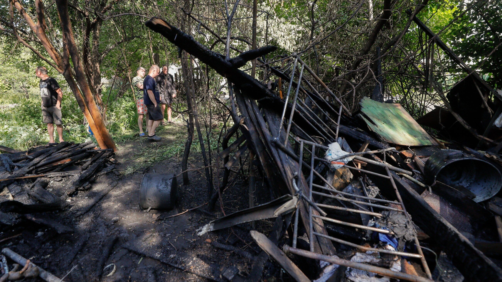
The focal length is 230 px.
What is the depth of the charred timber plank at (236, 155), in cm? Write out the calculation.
Edges: (246, 143), (225, 167)
True size ≈ 41.4 cm
Size in the image = √((246 - 225)² + (167 - 143)²) = 32 px
Depth = focal length × true size / size in the image = 230 × 41.4 / 32 = 297.6 cm
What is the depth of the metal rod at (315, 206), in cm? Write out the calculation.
Edges: (300, 193), (325, 216)
True size ≈ 27.5 cm
Size in the image = √((325 - 300)² + (216 - 193)²) = 34 px
Depth = focal length × true size / size in the image = 230 × 27.5 / 34 = 186.0 cm
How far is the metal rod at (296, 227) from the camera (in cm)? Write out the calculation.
Edges: (297, 207), (294, 247)
True size ≈ 28.7 cm
Size in the image = √((297 - 294)² + (247 - 207)²) = 40 px
Depth = focal length × true size / size in the image = 230 × 28.7 / 40 = 165.0 cm
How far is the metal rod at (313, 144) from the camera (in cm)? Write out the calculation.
Edges: (294, 138), (328, 149)
True size ≈ 37.9 cm
Size in the image = √((328 - 294)² + (149 - 138)²) = 36 px
Depth = focal length × true size / size in the image = 230 × 37.9 / 36 = 242.1 cm
